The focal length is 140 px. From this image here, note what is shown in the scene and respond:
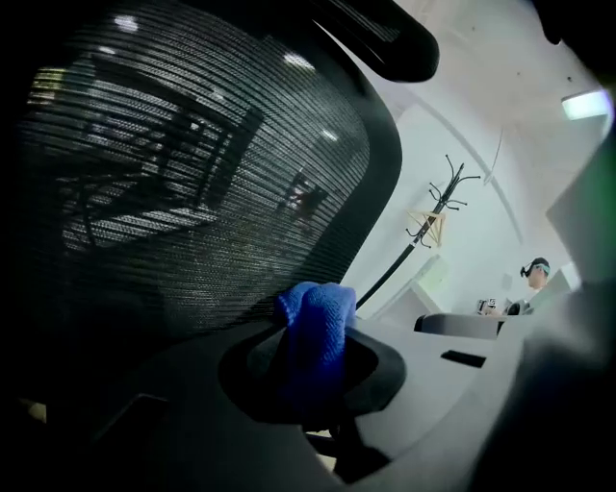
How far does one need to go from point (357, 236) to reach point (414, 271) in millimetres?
1426

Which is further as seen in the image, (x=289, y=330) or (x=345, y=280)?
(x=345, y=280)

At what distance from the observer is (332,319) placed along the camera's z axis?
0.077 metres

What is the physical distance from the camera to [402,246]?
3.743 feet

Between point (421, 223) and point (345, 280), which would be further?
point (345, 280)

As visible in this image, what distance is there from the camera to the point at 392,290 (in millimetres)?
1272

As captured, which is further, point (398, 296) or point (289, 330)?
point (398, 296)

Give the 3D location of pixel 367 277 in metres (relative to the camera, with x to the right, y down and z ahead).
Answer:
(0.559, 0.317, 1.262)

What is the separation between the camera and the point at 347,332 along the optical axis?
0.240ft

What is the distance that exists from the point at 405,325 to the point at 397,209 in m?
1.259

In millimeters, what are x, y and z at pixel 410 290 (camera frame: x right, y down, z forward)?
(990, 456, 1176)

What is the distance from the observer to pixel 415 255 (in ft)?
3.776

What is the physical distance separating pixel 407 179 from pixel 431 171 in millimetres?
259

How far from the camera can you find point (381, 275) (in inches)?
48.59

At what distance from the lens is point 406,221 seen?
3.561ft

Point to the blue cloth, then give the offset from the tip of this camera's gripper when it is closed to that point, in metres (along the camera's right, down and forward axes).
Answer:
(317, 331), offset (-0.002, -0.003, -0.034)

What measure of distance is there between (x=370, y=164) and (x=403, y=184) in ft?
3.900

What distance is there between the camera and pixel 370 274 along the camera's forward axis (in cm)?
125.2
